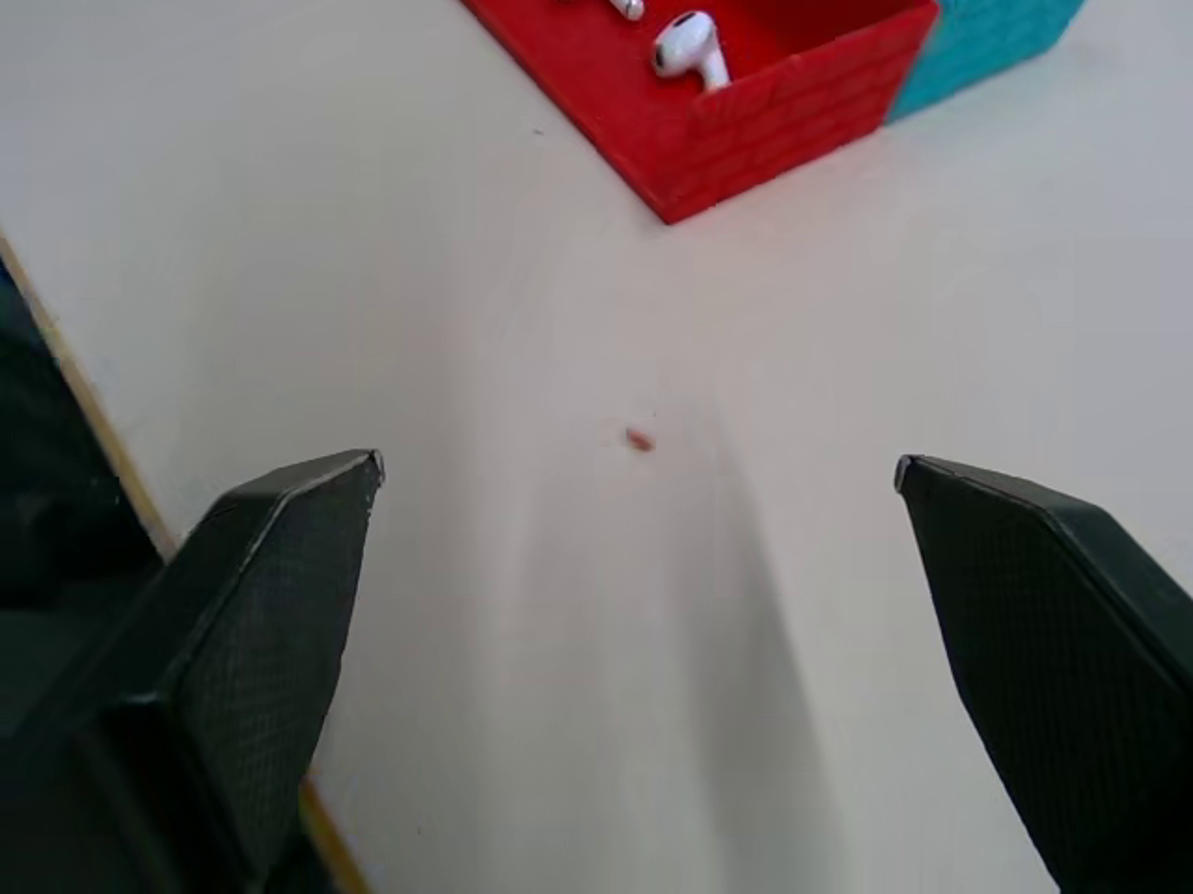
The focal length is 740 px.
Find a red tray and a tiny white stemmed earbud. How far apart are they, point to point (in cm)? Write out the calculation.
Red tray: pixel (817, 66), depth ≈ 16.7 cm
Tiny white stemmed earbud: pixel (685, 45), depth ≈ 19.7 cm
Offset across the image ≈ 3.4 cm
Depth offset = 19.7 - 16.7 = 3.0 cm
Distance = √(offset across the image² + depth offset²) = √(3.4² + 3.0²) = 4.5 cm
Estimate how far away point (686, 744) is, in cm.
12.4
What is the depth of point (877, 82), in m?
0.19
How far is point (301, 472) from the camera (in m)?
0.09
